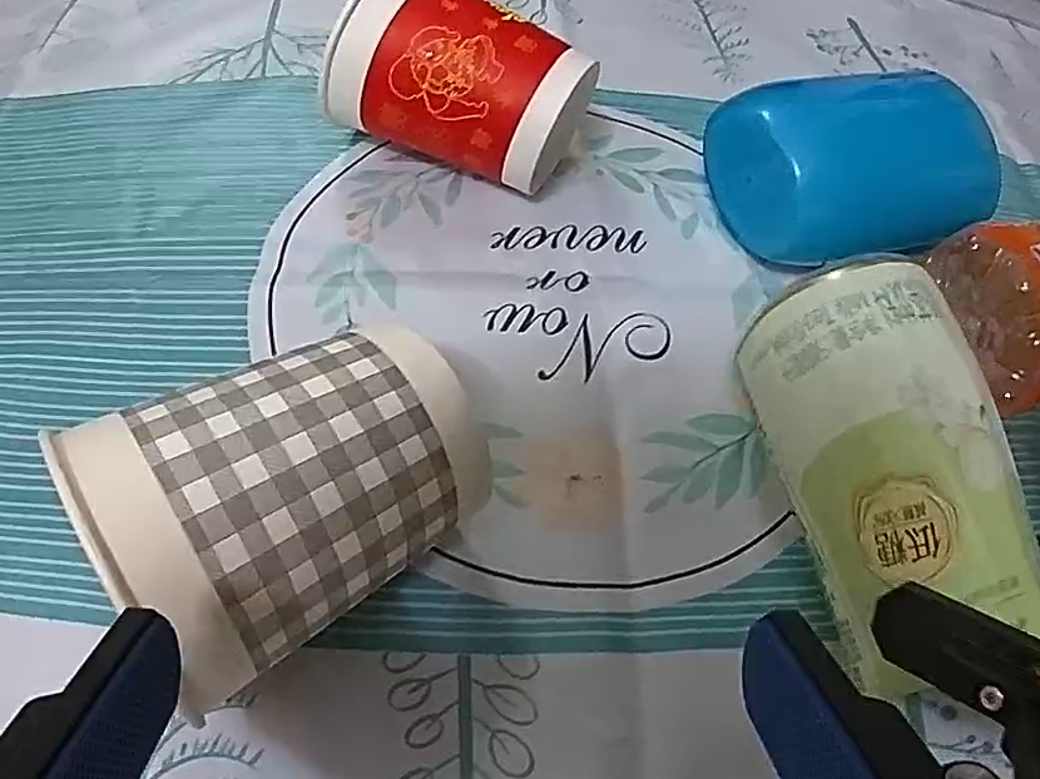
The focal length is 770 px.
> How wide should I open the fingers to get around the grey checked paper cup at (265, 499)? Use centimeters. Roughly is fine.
Approx. 5 centimeters.
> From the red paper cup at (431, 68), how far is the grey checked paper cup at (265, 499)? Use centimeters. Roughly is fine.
Approx. 15 centimeters.
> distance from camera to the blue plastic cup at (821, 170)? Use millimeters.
Approx. 214 millimeters.
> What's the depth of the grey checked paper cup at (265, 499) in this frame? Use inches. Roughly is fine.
Approx. 6 inches.
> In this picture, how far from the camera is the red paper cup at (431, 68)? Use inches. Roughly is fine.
Approx. 9 inches.
